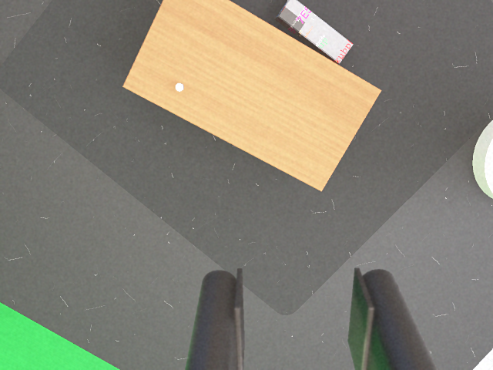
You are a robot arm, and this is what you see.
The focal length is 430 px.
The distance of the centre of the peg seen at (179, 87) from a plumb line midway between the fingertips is 6.3 centimeters.
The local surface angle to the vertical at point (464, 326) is 90°.
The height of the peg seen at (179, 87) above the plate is 0.8 centimeters.
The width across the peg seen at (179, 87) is 0.5 centimeters.
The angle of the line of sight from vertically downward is 15°.
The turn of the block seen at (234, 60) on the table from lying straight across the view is 29°.
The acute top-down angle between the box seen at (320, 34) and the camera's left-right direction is 35°.
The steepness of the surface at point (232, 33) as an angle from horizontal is 0°.
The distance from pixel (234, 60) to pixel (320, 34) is 8.9 centimeters.
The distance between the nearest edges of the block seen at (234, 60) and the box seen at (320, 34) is 0.9 centimeters.
